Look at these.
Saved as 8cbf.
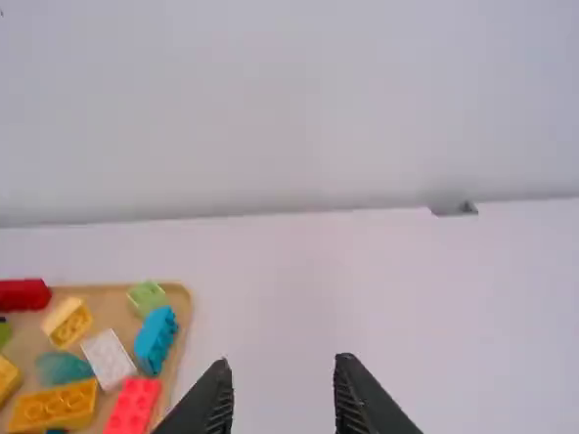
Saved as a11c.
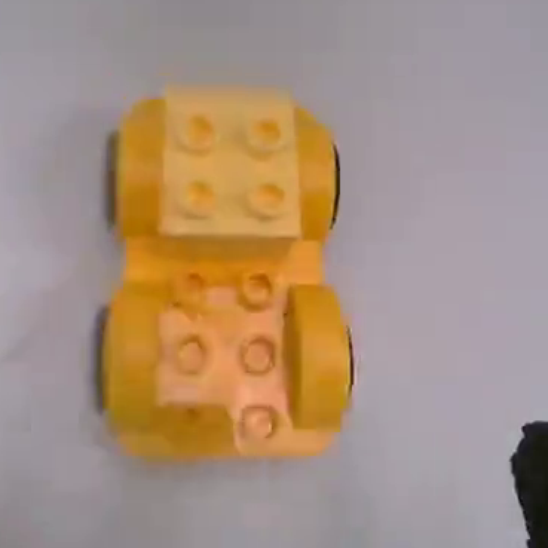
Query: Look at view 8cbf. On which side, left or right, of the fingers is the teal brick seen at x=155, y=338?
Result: Left
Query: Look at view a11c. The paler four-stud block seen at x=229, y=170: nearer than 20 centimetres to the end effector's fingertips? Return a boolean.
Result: True
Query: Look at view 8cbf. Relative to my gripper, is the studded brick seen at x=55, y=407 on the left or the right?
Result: Left
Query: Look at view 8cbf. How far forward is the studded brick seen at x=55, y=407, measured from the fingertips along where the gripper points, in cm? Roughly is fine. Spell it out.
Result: Fifteen centimetres
